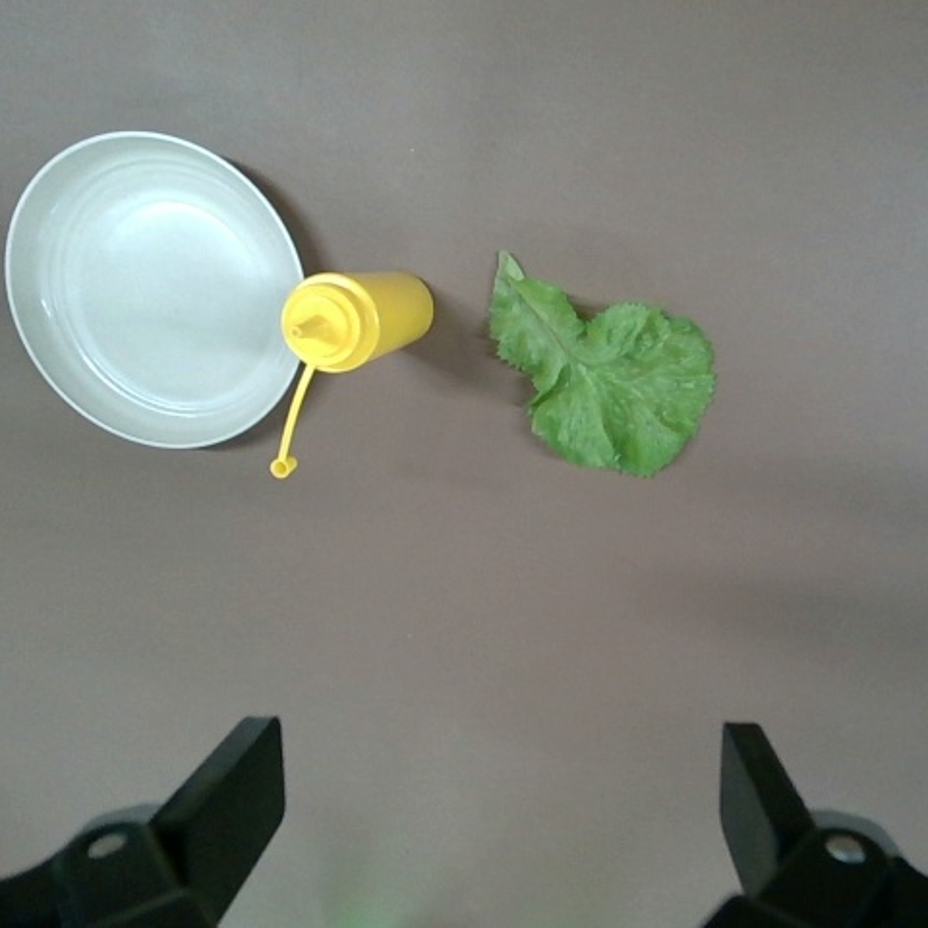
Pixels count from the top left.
Q: Counting items across the picture from one side, which side, right or left, should you count from for the yellow squeeze bottle at column 345, row 319 to be counted after the green lettuce leaf at column 623, row 377?
a) right
b) left
A: a
Q: Which way, left or right, would I slide the gripper in a photo edit to move it away from the yellow squeeze bottle at column 345, row 319?
a) right
b) left
A: a
